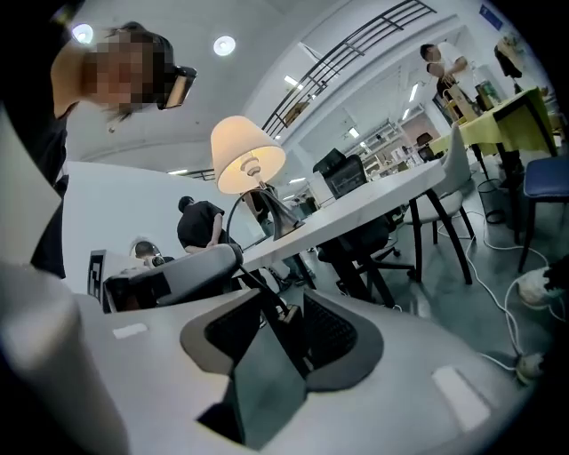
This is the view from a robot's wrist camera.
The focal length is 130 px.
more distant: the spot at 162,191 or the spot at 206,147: The spot at 206,147.
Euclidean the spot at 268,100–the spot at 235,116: 5.41 metres.
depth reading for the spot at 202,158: 5.29 metres.
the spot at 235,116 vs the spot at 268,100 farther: The spot at 268,100.
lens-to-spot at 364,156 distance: 2.38 metres.
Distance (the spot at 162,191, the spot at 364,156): 3.82 metres.
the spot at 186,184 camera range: 2.02 metres.
